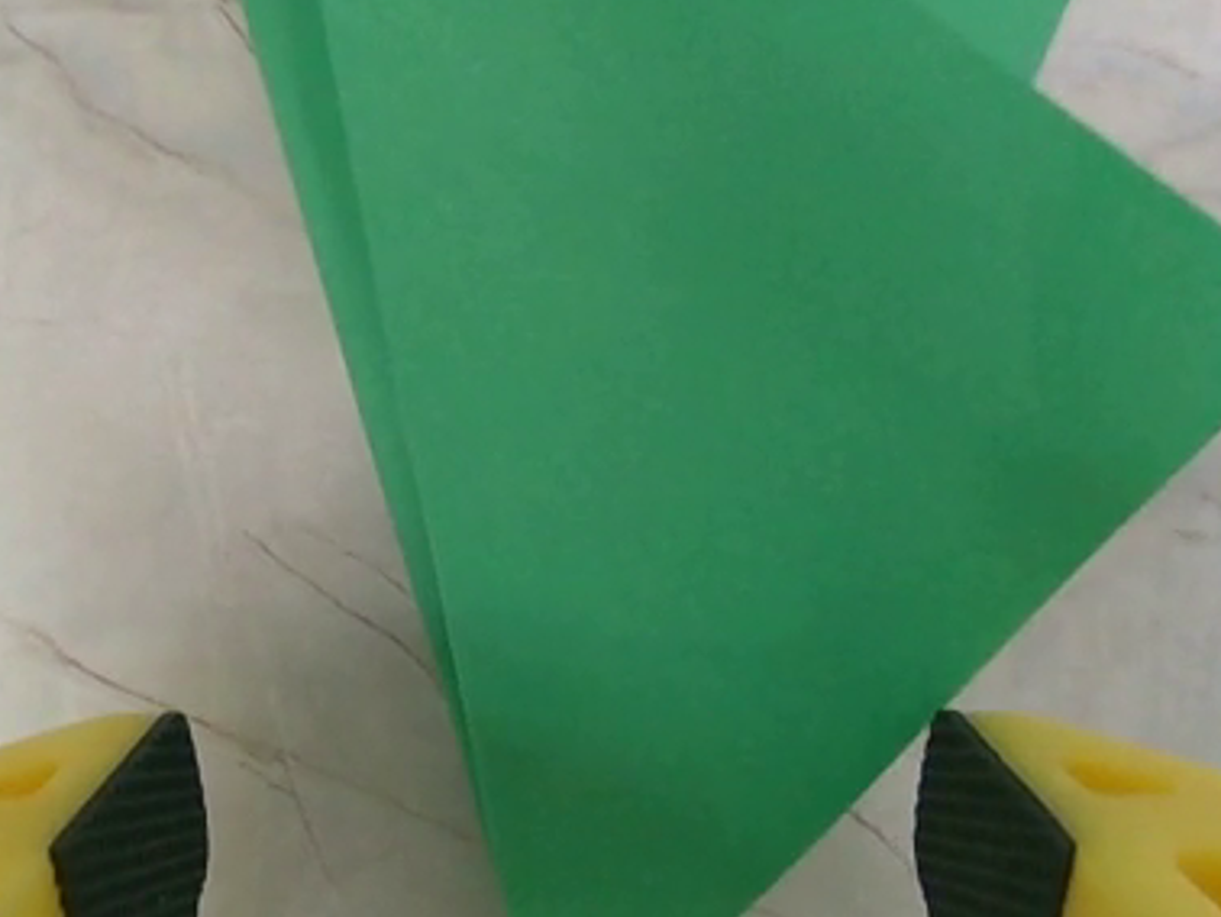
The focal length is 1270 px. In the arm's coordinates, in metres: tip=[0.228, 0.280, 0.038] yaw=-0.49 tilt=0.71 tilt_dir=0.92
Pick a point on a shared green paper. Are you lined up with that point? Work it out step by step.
Shared green paper: pixel (770, 343)
Going straight down, the gripper lands at: (527, 748)
Offset right in the picture: about 0.023 m
Offset up in the picture: about 0.037 m
Picture right, in the arm's axes = (cos(yaw), sin(yaw)) = (cos(-0.49), sin(-0.49)) = (0.882, -0.471)
Picture up, in the arm's axes = (-sin(yaw), cos(yaw)) = (0.471, 0.882)
Move = offset right * picture right + offset up * picture up = 0.023 * (0.882, -0.471) + 0.037 * (0.471, 0.882) = (0.038, 0.022) m
New position = tip + move = (0.228, 0.280) + (0.038, 0.022) = (0.266, 0.302) m
Length of the move = sqrt(0.038^2 + 0.022^2) = 0.044 m
Lined up (within 0.02 m)? 0.044 >= 0.02, so no
